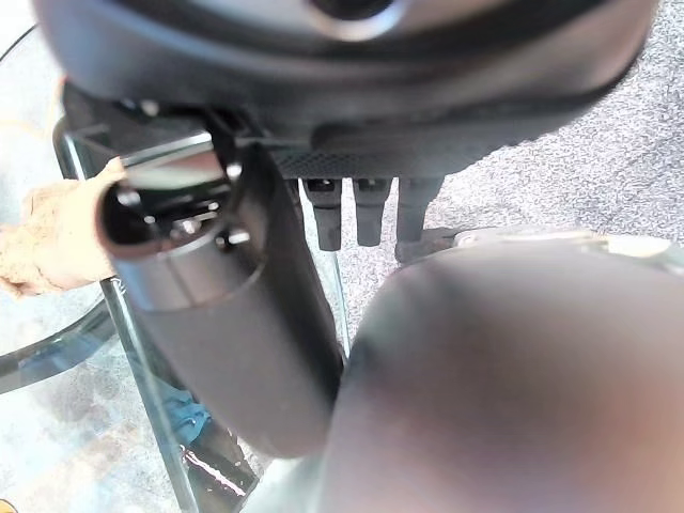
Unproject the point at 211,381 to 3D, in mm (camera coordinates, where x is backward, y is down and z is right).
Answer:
(-70, 25, -28)

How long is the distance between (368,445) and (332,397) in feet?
0.060

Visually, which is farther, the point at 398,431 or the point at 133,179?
the point at 398,431

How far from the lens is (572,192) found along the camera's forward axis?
59.4 cm

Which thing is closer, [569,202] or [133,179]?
[133,179]

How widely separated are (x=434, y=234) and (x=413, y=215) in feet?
1.809

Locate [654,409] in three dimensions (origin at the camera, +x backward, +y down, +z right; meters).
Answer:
(-0.083, 0.038, 0.082)

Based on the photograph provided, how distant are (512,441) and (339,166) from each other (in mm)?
82

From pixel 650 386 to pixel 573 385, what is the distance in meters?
0.019

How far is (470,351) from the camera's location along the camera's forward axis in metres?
0.105

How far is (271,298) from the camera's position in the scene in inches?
2.47

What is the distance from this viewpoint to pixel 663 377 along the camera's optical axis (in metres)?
0.088

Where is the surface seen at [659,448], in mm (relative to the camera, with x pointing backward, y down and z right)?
(-75, 44, 76)

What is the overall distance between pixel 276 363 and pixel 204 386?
1.7 cm

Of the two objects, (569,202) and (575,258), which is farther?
(569,202)

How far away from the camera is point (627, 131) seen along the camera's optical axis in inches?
22.30

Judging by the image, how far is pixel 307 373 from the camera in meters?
0.077

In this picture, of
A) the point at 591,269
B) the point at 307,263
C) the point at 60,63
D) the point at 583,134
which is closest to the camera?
the point at 60,63

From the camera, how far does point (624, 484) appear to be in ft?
0.237

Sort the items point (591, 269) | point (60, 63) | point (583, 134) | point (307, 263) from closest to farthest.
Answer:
point (60, 63) < point (307, 263) < point (591, 269) < point (583, 134)

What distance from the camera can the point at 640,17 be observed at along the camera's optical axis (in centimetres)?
4.2

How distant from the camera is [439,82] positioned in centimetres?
4.7

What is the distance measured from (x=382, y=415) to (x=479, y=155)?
74 mm
